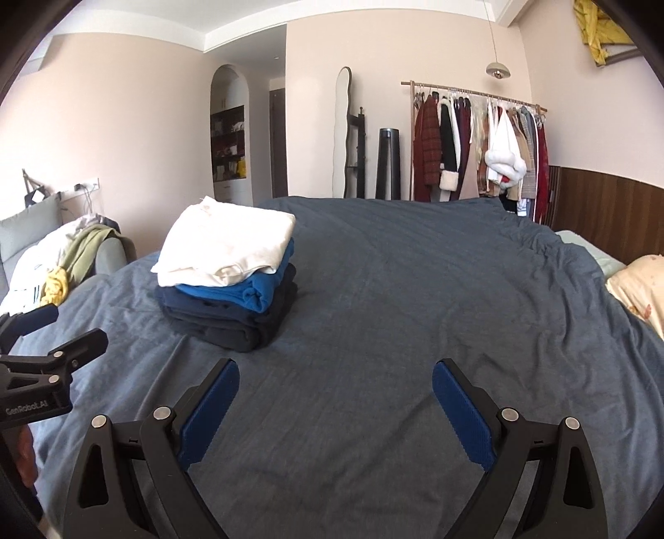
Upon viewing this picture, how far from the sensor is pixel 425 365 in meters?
0.319

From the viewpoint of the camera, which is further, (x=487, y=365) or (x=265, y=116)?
(x=265, y=116)

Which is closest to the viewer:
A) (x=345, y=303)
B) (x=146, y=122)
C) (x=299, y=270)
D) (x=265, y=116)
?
(x=345, y=303)

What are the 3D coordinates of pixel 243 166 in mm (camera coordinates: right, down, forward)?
(-1336, -1814, 3376)

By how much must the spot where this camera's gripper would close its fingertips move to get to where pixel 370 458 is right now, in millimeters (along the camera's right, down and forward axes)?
(36, 129, 73)

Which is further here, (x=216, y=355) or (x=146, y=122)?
(x=146, y=122)

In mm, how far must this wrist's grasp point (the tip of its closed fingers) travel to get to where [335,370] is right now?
204

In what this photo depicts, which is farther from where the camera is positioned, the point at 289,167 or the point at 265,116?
the point at 265,116

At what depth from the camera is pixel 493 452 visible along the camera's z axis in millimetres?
51

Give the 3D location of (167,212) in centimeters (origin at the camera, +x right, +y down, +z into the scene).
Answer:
(-163.0, -73.6, 205.7)

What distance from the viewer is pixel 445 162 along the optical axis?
129.8 centimetres

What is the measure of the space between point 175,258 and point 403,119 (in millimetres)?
1887

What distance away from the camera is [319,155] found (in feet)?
6.370

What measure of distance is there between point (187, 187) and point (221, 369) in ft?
9.133

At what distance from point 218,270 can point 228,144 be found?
13.434 ft

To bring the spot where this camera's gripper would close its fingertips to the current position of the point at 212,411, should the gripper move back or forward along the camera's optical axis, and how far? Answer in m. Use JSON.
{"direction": "back", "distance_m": 0.052}

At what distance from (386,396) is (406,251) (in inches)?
20.71

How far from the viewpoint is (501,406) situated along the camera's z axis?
0.772 feet

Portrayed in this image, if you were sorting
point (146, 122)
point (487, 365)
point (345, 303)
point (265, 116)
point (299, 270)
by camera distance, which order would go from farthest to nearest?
1. point (265, 116)
2. point (146, 122)
3. point (299, 270)
4. point (345, 303)
5. point (487, 365)

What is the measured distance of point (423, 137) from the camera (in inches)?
52.93

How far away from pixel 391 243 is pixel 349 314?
428mm

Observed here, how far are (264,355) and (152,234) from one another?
7.780 ft

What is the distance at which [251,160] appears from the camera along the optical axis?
10.433ft

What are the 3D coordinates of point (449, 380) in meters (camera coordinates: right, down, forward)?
(0.046, 0.037, 0.087)

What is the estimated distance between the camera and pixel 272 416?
0.252 meters

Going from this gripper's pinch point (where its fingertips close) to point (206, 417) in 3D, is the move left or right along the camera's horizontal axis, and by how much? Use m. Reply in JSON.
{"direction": "left", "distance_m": 0.044}

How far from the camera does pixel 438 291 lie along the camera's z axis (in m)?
0.505
